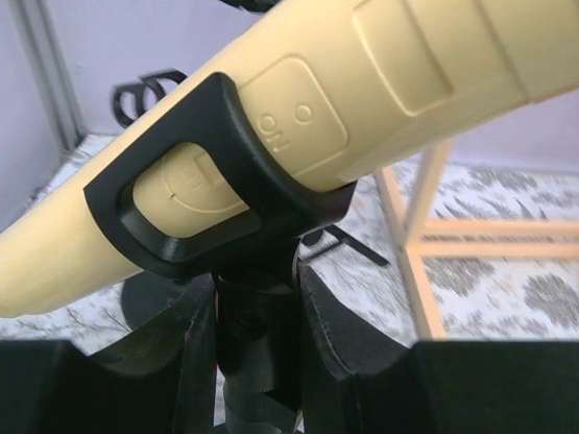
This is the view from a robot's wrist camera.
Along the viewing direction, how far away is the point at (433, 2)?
6.5cm
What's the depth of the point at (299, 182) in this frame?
8.2cm
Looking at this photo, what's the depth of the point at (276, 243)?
8.8cm
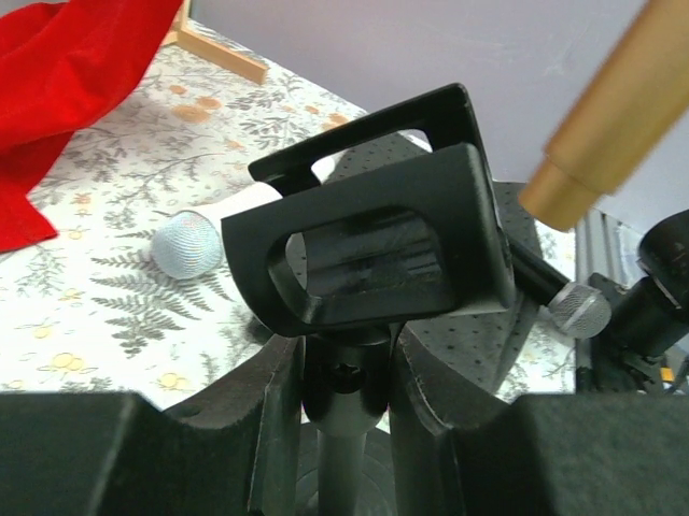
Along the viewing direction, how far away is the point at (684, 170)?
64.6cm
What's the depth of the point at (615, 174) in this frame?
16.1cm
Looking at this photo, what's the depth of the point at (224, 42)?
70.4cm
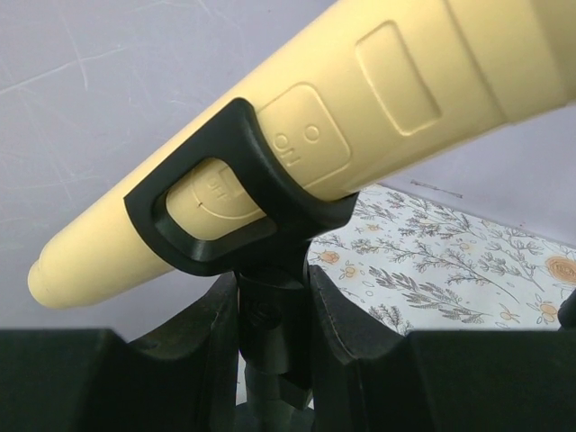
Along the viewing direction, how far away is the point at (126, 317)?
26.9cm
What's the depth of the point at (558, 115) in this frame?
37.2cm
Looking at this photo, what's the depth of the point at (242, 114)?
8.2cm
